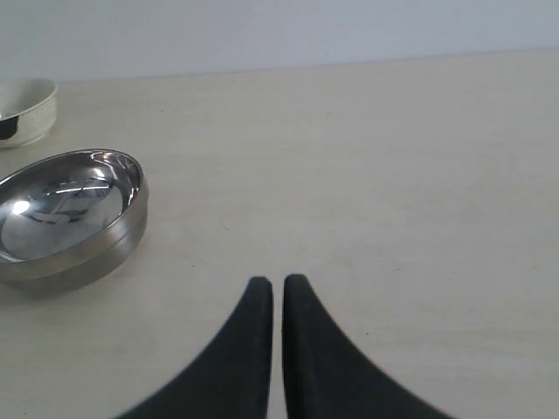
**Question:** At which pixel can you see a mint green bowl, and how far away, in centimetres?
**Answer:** I can't tell, because I don't see any mint green bowl.

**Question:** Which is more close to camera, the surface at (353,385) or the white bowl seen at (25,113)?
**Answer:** The surface at (353,385).

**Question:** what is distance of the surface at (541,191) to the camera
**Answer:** Its depth is about 38.5 centimeters.

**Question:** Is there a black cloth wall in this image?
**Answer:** no

